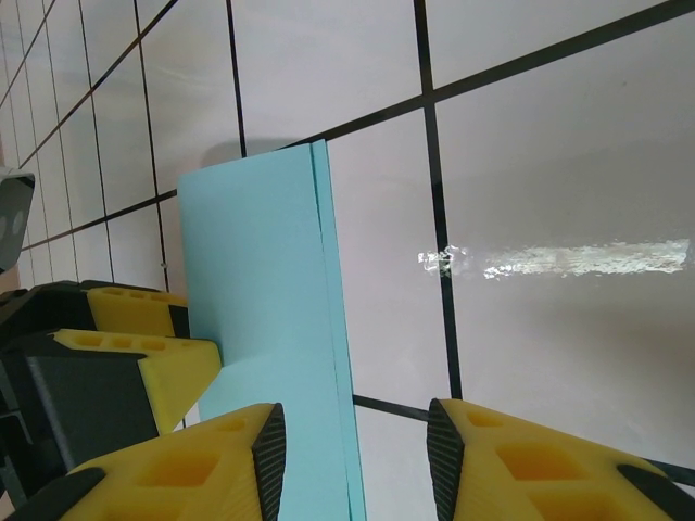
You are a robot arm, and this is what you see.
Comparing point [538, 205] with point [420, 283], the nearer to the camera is point [538, 205].
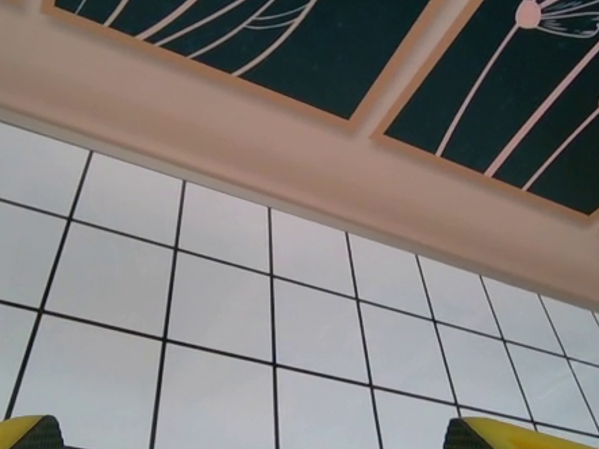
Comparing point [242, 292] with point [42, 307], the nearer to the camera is point [42, 307].
